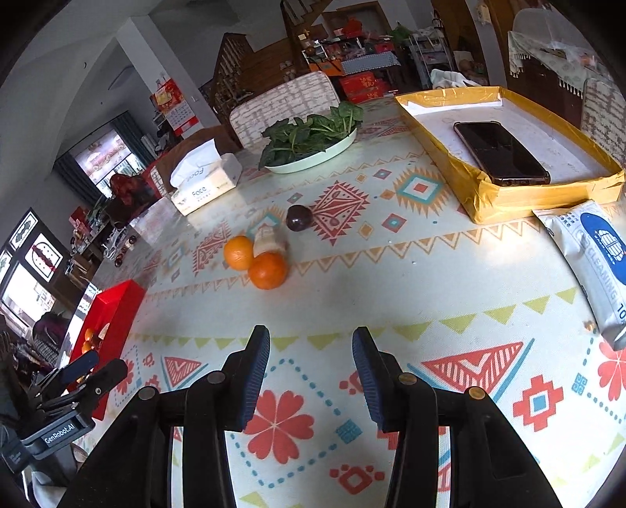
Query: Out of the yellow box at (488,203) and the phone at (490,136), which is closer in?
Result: the yellow box
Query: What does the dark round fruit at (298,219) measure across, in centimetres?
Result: That'd be about 2.7 centimetres.
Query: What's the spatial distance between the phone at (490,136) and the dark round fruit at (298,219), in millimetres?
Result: They're about 262 millimetres apart.
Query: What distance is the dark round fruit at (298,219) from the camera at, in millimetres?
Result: Roughly 232 millimetres.
